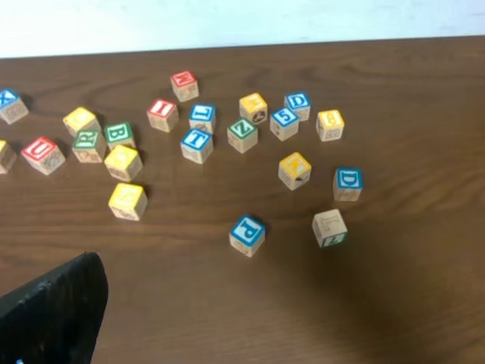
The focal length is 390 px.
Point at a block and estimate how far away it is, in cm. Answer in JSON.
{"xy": [6, 102], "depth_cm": 50.6}
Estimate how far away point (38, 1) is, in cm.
54.0
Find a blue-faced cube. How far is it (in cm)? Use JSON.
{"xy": [196, 142], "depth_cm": 49.2}
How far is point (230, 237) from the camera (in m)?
0.43
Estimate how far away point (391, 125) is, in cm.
58.2
